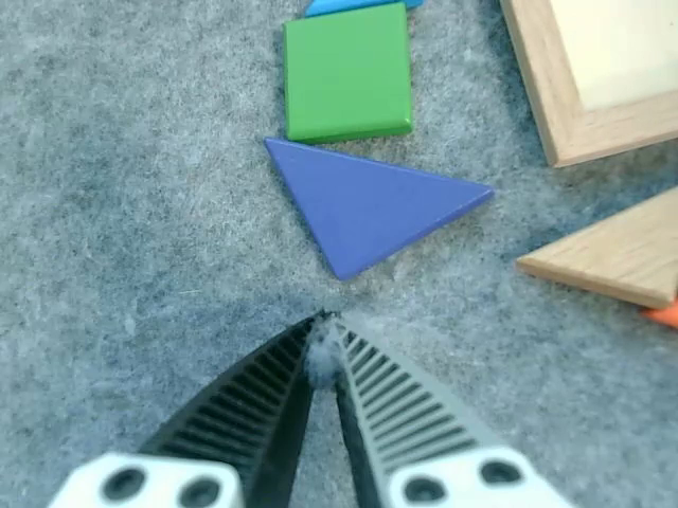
Question: Length of the straight line joining the surface at (67, 121) and the surface at (9, 459)?
Answer: 11.0 centimetres

Question: Where along the depth axis is the surface at (81, 153), counting from the camera?
Answer: 15.5 centimetres

Question: how far apart the surface at (158, 166) and the surface at (639, 189)
Answer: 13.6 centimetres

Question: How far does the surface at (81, 153) sit from the surface at (424, 103)?
Answer: 10.9 centimetres

Question: Camera-to-surface at (9, 459) range?
Answer: 15.0 centimetres

Question: Quick one: the surface at (150, 201) nearer the lens than the surface at (639, 189)? Reply YES or NO.
Answer: NO

